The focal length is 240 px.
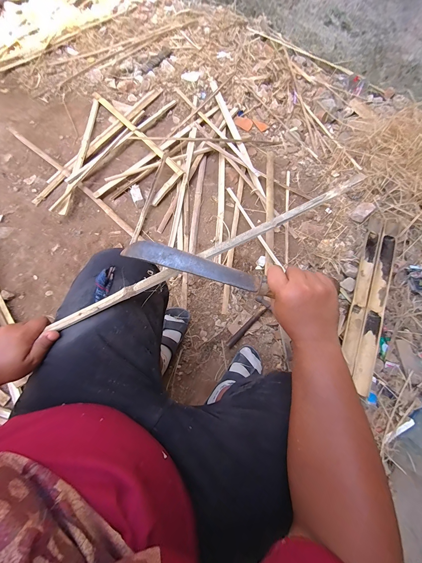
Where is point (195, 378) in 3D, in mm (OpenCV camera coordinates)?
(-51, 312, 769)

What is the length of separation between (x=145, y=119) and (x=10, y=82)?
796 mm

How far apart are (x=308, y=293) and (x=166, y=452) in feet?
0.986

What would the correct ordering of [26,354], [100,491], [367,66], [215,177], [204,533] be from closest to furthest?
[100,491]
[204,533]
[26,354]
[215,177]
[367,66]

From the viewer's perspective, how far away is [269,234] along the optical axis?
973 mm

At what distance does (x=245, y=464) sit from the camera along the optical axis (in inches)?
12.90

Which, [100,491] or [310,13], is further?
[310,13]

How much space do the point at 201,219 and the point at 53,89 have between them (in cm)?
116.0

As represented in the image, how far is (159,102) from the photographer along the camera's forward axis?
4.181 ft

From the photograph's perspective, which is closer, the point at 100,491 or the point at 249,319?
the point at 100,491

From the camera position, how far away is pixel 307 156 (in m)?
1.208

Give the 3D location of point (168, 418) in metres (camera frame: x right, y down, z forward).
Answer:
(-0.070, 0.223, 0.390)

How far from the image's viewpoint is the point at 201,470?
0.336m

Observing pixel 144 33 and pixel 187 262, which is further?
pixel 144 33

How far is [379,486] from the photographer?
9.57 inches

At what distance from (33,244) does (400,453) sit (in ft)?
4.595

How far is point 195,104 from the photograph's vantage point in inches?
51.68

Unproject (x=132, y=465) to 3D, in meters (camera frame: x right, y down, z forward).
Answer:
(-0.094, 0.219, 0.284)

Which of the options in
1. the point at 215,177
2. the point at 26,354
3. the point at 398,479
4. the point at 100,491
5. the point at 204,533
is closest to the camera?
the point at 100,491

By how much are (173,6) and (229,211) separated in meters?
1.773

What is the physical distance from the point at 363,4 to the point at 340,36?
0.484ft

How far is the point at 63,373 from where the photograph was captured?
15.06 inches

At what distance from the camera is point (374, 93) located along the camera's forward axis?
1.426 meters
